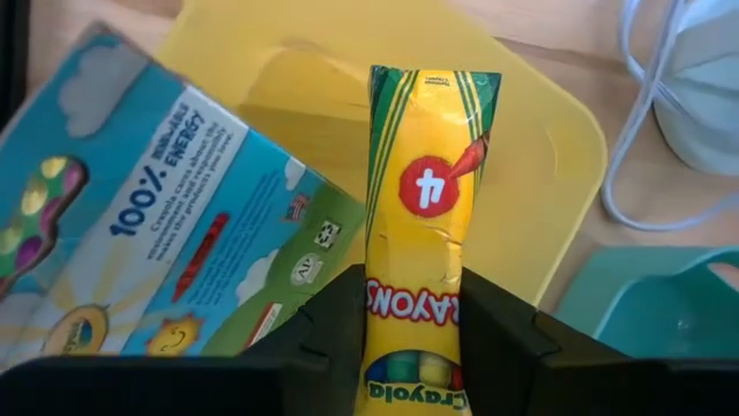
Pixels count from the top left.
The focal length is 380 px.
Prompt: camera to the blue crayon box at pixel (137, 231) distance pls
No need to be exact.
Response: 0.08 m

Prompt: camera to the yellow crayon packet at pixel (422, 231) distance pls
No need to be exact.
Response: 0.08 m

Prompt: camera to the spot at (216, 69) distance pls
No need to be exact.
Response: 0.15 m

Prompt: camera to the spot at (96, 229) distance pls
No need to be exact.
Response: 0.07 m

